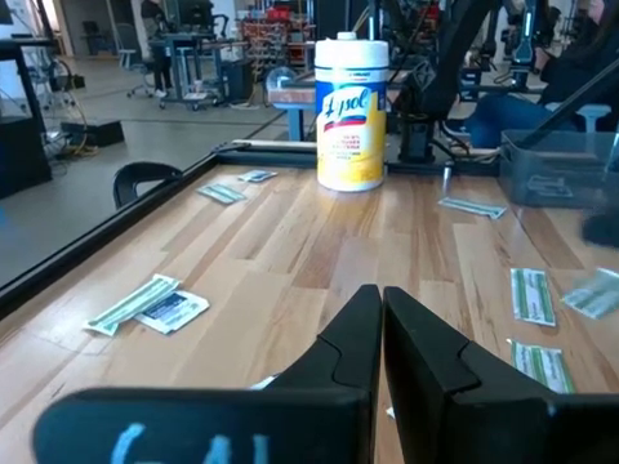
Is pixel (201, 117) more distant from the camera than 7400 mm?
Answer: No.
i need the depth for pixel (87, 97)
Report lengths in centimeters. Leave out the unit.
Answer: 480.8
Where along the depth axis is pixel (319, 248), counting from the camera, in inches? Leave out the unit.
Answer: 19.1
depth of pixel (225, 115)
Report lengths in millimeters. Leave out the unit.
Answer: 4716
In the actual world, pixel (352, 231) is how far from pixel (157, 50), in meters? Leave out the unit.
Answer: 4.903
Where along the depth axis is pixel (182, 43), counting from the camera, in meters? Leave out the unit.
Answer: 4.641
